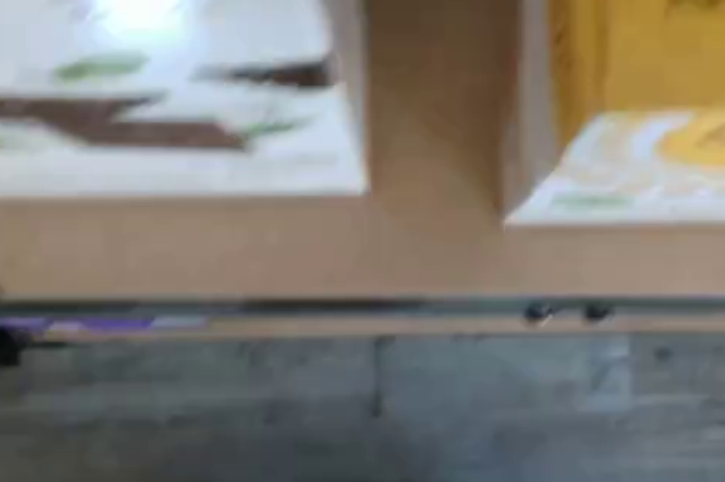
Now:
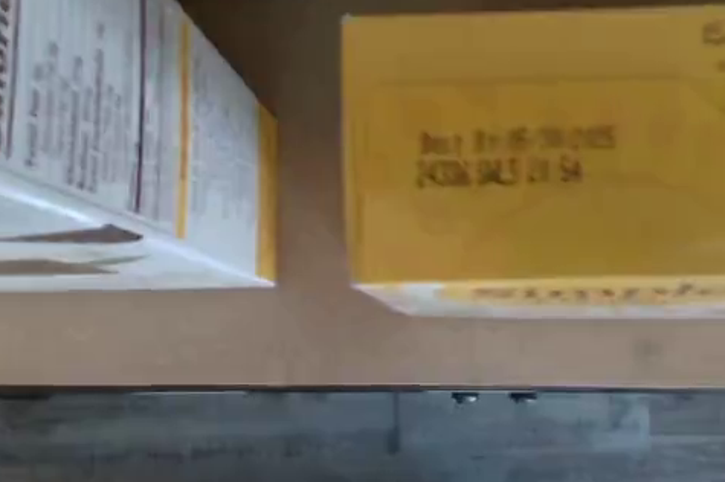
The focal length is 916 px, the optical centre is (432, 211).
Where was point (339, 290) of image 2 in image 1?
[435, 196]
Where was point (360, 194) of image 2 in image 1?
[607, 18]
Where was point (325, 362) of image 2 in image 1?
[422, 269]
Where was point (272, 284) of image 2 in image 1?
[364, 192]
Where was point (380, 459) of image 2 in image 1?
[363, 423]
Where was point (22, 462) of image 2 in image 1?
out of view
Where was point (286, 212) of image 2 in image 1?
[377, 116]
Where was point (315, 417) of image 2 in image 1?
[295, 382]
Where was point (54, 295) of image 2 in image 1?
[134, 200]
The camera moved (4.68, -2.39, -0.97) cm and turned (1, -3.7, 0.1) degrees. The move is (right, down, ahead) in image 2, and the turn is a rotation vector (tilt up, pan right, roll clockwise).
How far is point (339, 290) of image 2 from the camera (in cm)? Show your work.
Same point in image 1: (435, 196)
Lens distortion: small
With the camera's turn undone = (435, 196) rotated by (-1, 3.7, -0.1) degrees = (494, 212)
Shift in x = 494 - 339 = 155 px
Pixels from centre = 494 - 432 = 62 px
Depth = (focal length · move right - pixels from centre · move ahead) / shift = (916 · 4.68 - 62 · (-0.97)) / 155 = (4286.88 - (-60.14)) / 155 = 4347.02 / 155 = 28.0 cm
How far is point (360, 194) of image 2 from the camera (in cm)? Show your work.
Same point in image 1: (607, 18)
Lens distortion: small
With the camera's turn undone = (607, 18) rotated by (-1, 3.7, -0.1) degrees = (668, 32)
Shift in x = 668 - 360 = 308 px
Pixels from centre = 668 - 432 = 236 px
Depth = (focal length · move right - pixels from centre · move ahead) / shift = (916 · 4.68 - 236 · (-0.97)) / 308 = (4286.88 - (-228.92)) / 308 = 4515.8 / 308 = 14.7 cm
